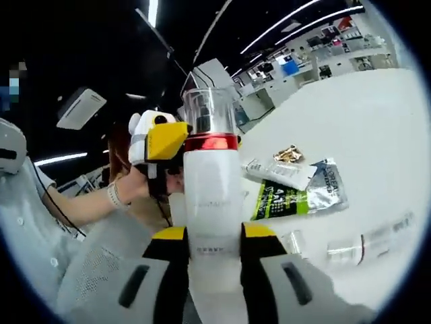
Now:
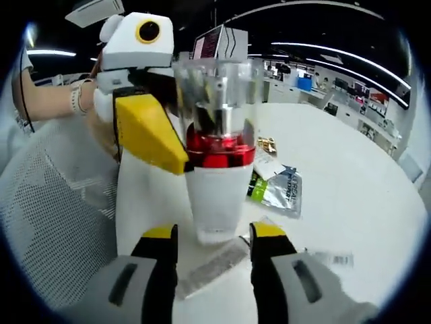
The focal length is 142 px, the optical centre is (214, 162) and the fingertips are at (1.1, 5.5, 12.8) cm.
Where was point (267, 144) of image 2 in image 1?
[291, 154]
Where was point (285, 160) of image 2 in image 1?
[314, 158]
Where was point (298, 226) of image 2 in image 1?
[349, 215]
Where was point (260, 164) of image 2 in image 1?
[292, 177]
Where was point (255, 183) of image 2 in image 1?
[296, 197]
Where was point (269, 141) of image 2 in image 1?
[292, 149]
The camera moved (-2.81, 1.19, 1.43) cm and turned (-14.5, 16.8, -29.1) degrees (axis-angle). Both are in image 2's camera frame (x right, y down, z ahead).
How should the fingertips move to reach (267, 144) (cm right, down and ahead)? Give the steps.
Match in image 1: (291, 154)
Lens distortion: too large to triangulate
Estimated depth: about 30.9 cm
Right of the camera: about 12.1 cm
Down from the camera: about -3.9 cm
From the fingertips = (right, down, depth) - fingertips = (12.1, -3.9, 30.9) - (1.1, 5.5, 12.8) = (11.0, -9.4, 18.1) cm
Between the fingers? no
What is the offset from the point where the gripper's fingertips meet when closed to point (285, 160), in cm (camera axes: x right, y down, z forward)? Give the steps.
Match in image 1: (314, 158)
Lens distortion: too large to triangulate
Estimated depth: about 27.2 cm
Right of the camera: about 15.0 cm
Down from the camera: about -0.2 cm
From the fingertips = (right, down, depth) - fingertips = (15.0, -0.2, 27.2) - (1.1, 5.5, 12.8) = (13.9, -5.7, 14.4) cm
Between the fingers? no
